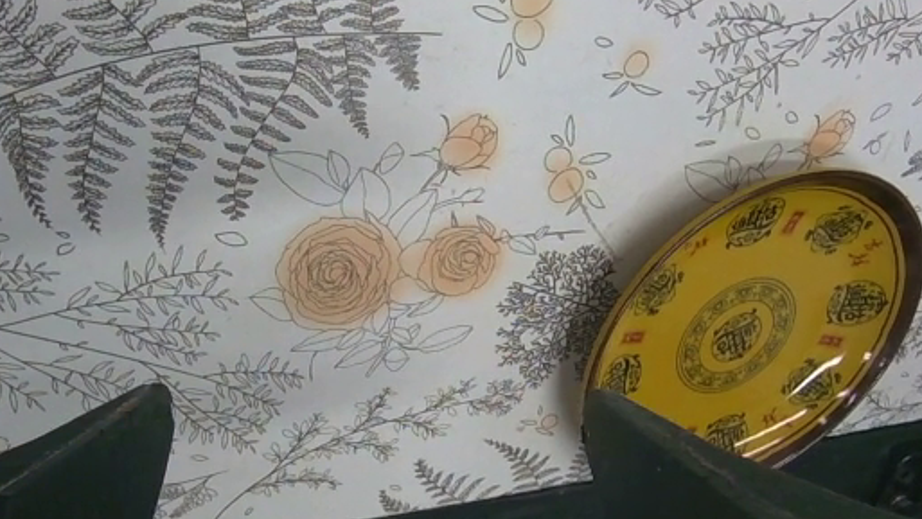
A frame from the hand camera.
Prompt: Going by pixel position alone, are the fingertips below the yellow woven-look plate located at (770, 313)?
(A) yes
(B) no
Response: A

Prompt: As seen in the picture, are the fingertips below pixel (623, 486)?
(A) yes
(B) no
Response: B

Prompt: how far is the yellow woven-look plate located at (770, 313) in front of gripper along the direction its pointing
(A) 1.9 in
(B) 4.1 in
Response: B

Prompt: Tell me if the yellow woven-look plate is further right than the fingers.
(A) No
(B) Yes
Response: B

